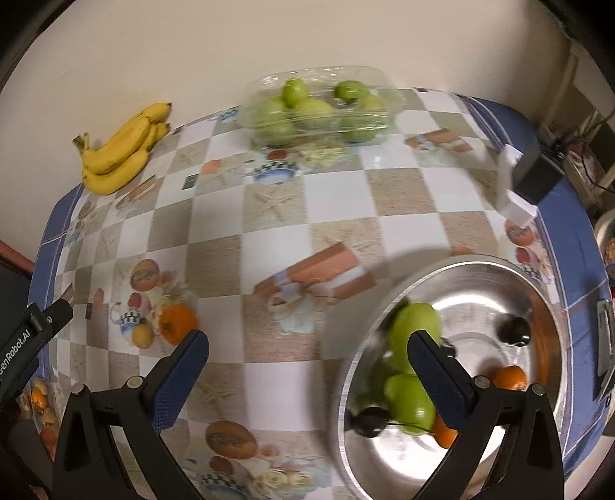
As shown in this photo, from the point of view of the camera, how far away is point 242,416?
0.551 feet

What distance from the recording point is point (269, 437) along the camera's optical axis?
15.9 centimetres

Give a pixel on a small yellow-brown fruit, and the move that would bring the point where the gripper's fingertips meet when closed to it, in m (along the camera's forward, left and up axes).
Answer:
[142,335], offset (0.058, 0.164, -0.034)

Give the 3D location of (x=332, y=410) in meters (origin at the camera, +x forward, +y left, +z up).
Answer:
(0.136, -0.018, -0.098)

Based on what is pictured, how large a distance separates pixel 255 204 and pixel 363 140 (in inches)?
5.74

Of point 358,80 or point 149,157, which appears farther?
point 149,157

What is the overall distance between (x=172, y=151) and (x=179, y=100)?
0.100 meters

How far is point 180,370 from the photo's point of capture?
74 mm

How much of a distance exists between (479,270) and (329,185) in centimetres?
16.6

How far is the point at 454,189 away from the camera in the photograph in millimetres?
214

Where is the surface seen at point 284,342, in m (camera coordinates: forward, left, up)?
(0.187, 0.018, -0.064)

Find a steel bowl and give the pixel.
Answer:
[538, 292]

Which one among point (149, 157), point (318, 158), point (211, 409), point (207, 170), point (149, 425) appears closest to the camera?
point (149, 425)

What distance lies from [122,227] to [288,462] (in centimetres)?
35.4

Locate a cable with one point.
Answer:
(497,122)

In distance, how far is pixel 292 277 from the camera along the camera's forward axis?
0.204m

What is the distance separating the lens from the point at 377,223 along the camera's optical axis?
0.694 feet

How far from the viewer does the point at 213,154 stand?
28.1 cm

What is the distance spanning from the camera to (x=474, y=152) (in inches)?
9.01

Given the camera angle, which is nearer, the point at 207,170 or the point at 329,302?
the point at 329,302
